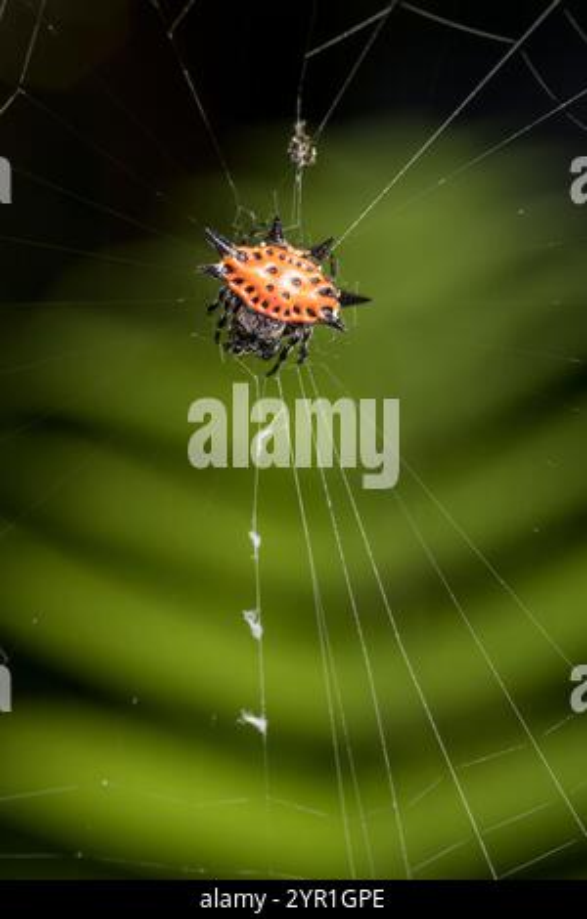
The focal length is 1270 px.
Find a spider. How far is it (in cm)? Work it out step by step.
Position in the image: (274, 296)
Edges: (200, 268), (343, 323)
Size in pixels = sqrt((343 - 200)^2 + (323 - 268)^2) = 153 px
Physical size: about 1.1 cm
Depth = focal length * physical size / size in pixels = 1270 * 1.1 / 153 = 9.1 cm
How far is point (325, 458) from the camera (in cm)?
9.8
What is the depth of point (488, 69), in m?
0.102
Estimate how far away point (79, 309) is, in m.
0.102
